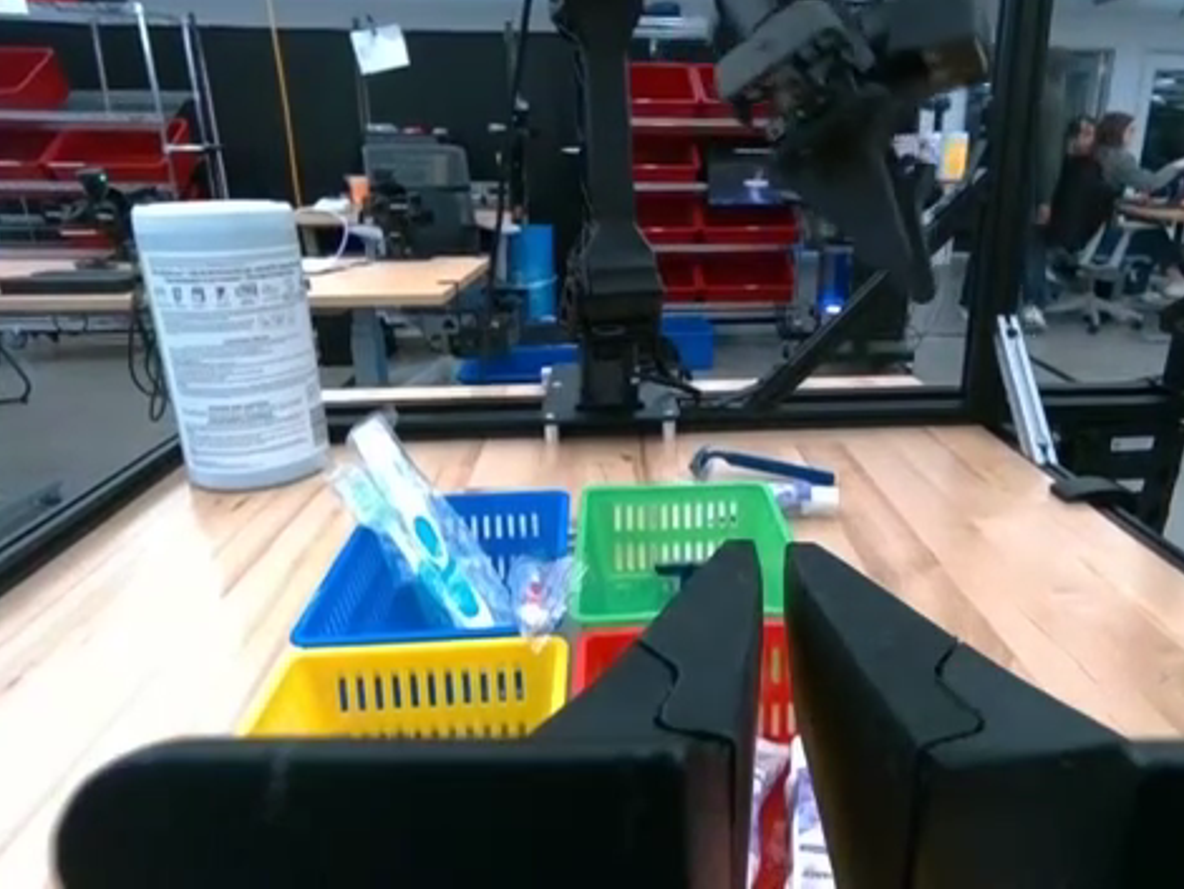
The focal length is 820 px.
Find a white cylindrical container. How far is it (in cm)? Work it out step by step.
Pixel: (220, 248)
Endpoints: (209, 201), (259, 487)
Size in the image = sqrt((259 - 209)^2 + (487 - 201)^2) = 290 px
Real size: about 21.3 cm
Distance = focal length * real size / size in the image = 820 * 21.3 / 290 = 60.2 cm
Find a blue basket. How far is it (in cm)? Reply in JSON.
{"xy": [366, 610], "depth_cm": 38.8}
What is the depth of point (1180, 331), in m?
0.814
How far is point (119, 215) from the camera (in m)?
2.234
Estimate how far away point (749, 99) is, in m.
0.343
